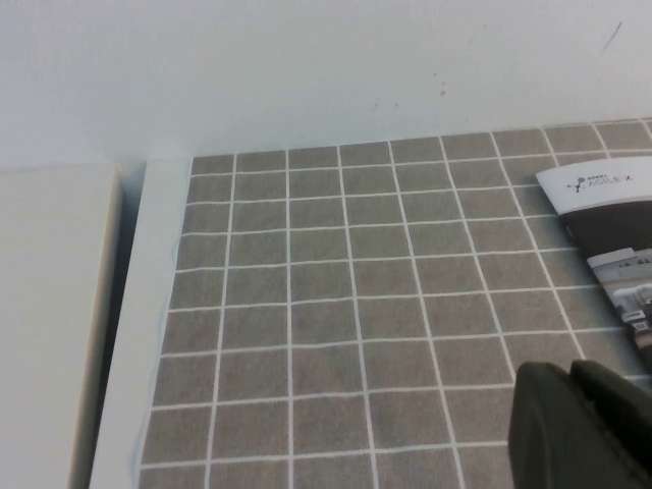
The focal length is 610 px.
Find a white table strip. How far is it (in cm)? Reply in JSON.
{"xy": [143, 336], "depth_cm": 47.4}
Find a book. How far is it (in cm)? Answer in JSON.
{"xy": [606, 229], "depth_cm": 52.0}
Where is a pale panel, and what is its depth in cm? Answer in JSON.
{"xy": [51, 326], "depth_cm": 48.5}
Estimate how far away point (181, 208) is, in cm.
58.6
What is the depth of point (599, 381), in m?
0.101
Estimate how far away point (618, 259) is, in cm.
49.5
